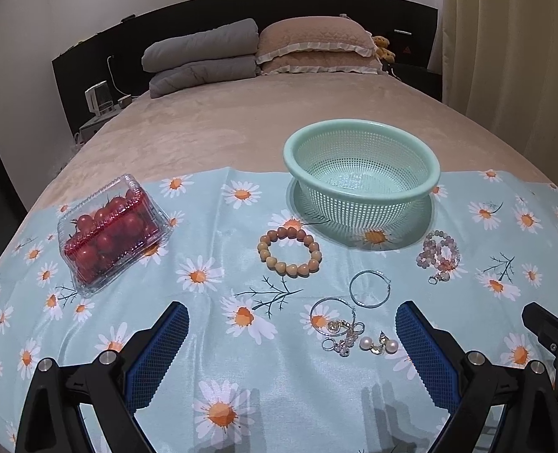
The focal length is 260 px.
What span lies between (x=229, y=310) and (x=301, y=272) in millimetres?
86

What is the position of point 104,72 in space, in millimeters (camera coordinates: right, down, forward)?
(-1291, -1131, 1303)

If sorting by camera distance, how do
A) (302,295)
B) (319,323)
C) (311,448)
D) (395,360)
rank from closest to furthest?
1. (311,448)
2. (395,360)
3. (319,323)
4. (302,295)

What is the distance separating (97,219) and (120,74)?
5.806 ft

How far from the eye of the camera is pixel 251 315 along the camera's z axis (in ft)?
0.77

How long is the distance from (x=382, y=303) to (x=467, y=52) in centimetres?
166.6

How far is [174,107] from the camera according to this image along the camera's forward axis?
860mm

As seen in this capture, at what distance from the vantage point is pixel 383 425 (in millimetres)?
148

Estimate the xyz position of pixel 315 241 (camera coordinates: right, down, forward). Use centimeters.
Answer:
(4.3, 1.8, 30.3)

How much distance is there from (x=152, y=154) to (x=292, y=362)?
544 millimetres

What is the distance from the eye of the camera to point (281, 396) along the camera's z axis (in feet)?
0.58

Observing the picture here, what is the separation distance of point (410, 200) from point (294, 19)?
146.3cm

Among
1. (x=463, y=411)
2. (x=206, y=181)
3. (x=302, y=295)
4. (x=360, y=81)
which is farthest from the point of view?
(x=360, y=81)

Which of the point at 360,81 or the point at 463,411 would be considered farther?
the point at 360,81

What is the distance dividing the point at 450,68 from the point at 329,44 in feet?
2.71

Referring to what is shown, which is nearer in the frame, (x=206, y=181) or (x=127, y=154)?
(x=206, y=181)

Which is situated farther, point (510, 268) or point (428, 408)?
point (510, 268)

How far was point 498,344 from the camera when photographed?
0.17 m

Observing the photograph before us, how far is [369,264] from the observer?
0.28 m

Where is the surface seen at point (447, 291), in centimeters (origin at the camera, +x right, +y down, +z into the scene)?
(18.6, 7.2, 23.6)

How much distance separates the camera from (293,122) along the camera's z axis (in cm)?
58.5

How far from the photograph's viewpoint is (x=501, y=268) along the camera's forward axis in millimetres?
239

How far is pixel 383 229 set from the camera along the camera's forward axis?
314 mm
